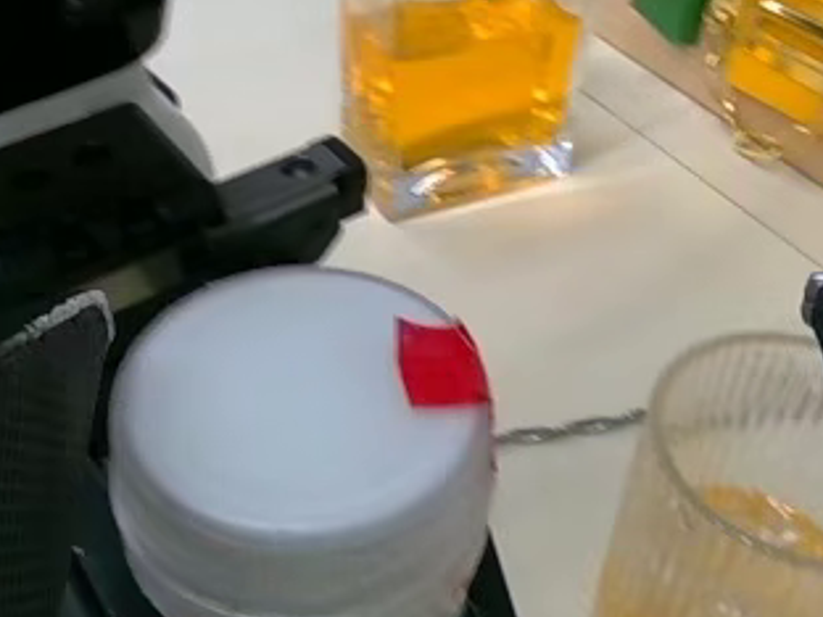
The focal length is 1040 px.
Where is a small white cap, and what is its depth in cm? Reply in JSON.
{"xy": [299, 512], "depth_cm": 9.3}
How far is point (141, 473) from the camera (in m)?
0.10
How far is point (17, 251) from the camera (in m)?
0.14
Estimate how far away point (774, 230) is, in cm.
42.8
